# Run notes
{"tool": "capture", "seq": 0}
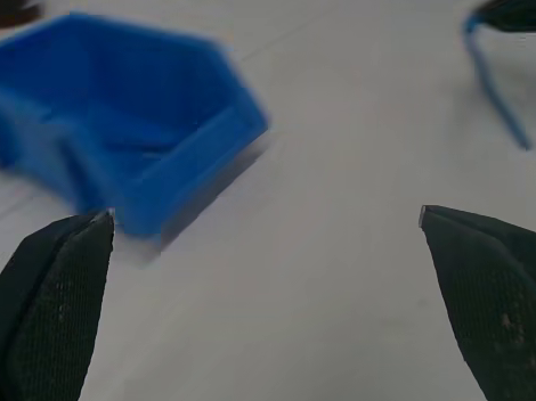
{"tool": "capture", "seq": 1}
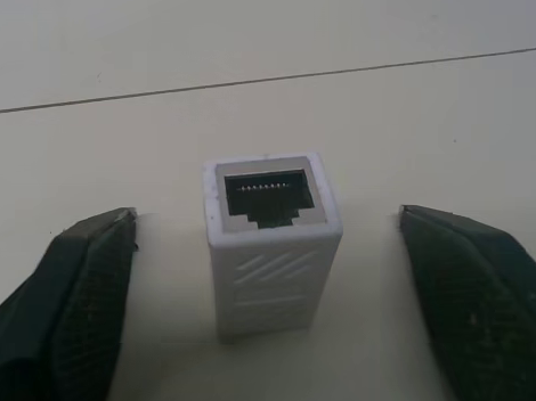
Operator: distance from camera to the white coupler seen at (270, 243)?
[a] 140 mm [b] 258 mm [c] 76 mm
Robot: c
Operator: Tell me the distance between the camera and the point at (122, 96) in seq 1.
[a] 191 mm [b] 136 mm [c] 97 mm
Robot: b
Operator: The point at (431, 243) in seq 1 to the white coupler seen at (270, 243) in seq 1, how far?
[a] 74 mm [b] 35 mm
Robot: b
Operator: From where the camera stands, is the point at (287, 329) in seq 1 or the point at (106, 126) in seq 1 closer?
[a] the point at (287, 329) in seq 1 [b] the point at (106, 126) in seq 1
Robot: a
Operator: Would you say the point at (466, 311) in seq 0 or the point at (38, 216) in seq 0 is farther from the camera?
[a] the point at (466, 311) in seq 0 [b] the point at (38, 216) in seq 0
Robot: b
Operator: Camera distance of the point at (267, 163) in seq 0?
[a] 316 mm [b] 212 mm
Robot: a
